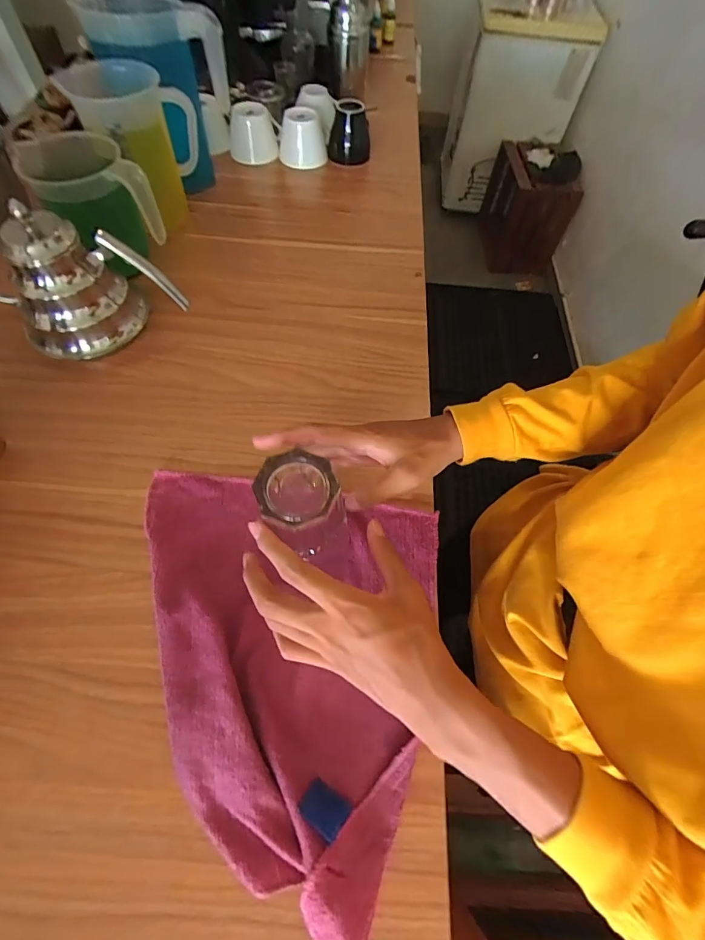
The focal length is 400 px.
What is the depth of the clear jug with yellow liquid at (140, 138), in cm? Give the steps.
Edges: (60, 70), (182, 221)
Physical size ≈ 28.1 cm
Apparent size = √((182 − 60)² + (221 − 70)²) = 194 px
Distance = focal length × physical size ÷ apparent size = 400 × 28.1 ÷ 194 = 57.9 cm
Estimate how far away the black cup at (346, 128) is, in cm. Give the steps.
Edges: (350, 98), (350, 166)
Physical size ≈ 12.6 cm
Apparent size = 166 − 98 = 68 px
Distance = focal length × physical size ÷ apparent size = 400 × 12.6 ÷ 68 = 74.1 cm
